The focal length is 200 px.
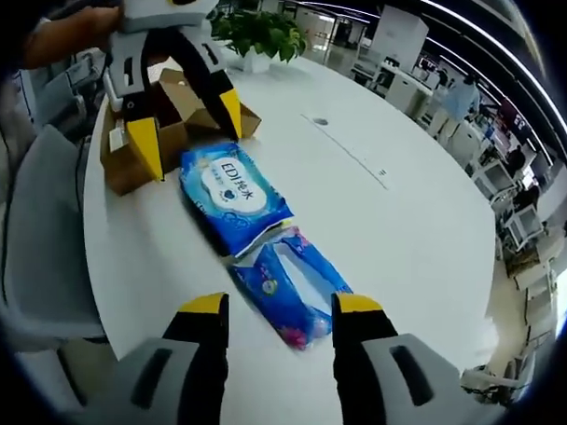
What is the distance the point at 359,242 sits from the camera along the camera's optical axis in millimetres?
296

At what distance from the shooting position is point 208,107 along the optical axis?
0.501ft

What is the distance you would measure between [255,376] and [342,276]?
0.591 ft

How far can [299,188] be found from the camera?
335 millimetres

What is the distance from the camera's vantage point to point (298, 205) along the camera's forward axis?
315 mm

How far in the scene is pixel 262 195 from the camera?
26.8 cm

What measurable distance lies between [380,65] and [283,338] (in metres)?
3.477

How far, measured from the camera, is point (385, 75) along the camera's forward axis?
7.472 feet

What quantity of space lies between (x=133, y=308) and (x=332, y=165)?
425 millimetres

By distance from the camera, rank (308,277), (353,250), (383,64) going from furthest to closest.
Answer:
(383,64) → (353,250) → (308,277)

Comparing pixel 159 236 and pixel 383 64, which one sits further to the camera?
pixel 383 64

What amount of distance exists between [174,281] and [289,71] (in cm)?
91.1

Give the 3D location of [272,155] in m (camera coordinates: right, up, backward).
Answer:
(-0.021, 0.111, -0.371)

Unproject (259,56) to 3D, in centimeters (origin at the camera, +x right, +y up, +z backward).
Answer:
(-9.0, 61.3, -58.9)

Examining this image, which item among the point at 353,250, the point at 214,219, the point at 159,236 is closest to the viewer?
the point at 214,219

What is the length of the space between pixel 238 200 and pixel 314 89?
0.601 meters

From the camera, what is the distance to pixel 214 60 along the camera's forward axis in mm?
130

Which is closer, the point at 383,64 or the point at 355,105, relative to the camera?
the point at 355,105

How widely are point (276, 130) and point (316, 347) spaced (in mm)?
424

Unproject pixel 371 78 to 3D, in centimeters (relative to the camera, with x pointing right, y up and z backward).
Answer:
(139.7, 208.8, -232.8)

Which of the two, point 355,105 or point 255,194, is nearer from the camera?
point 255,194

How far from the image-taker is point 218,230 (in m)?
0.218

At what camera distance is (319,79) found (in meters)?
0.719
